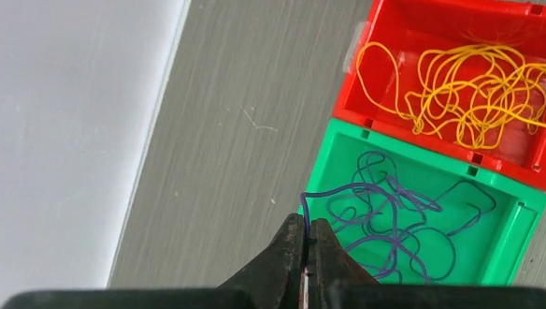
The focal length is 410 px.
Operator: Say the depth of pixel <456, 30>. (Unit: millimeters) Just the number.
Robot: 342
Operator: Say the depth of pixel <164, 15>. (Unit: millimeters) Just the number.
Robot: 553
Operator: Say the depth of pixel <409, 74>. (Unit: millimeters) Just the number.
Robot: 387
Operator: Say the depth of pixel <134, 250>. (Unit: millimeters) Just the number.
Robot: 567
